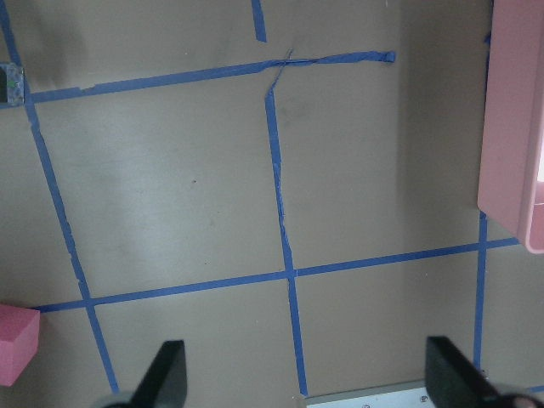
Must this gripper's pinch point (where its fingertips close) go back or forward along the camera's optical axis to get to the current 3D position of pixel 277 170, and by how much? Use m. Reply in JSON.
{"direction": "forward", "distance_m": 0.274}

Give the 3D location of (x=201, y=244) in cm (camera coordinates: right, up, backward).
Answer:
(-8.3, -4.5, -45.5)

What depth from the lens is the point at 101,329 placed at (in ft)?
1.581

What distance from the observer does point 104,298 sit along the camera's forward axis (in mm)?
470

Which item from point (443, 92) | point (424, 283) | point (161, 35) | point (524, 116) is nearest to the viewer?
point (524, 116)

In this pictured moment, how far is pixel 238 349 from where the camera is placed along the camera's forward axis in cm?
50.1

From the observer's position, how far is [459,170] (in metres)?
0.447

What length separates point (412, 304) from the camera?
1.627ft

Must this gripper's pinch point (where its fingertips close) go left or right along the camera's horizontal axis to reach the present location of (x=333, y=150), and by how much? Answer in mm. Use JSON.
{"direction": "right", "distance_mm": 54}

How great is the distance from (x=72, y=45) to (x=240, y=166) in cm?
20.2

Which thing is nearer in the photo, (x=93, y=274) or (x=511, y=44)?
(x=511, y=44)

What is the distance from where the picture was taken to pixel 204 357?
19.77 inches

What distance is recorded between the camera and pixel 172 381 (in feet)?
0.416

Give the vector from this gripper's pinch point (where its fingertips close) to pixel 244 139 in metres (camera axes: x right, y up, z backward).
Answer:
(-0.043, 0.128, -0.262)

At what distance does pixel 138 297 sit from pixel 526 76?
0.465 metres

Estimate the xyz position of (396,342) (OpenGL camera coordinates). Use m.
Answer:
(0.160, -0.178, -0.512)

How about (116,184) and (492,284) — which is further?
(492,284)

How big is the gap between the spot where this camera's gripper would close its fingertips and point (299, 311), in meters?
0.338

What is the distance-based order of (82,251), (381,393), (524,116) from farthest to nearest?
1. (381,393)
2. (82,251)
3. (524,116)

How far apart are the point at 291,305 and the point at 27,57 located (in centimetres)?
39.0

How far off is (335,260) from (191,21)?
30.2 cm

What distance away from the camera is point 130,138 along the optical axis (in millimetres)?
415

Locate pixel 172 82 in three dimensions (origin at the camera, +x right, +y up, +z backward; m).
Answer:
(-0.103, 0.126, -0.401)

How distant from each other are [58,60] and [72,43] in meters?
0.023

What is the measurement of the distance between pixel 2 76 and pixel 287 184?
29.2cm

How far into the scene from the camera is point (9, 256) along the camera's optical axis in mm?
447
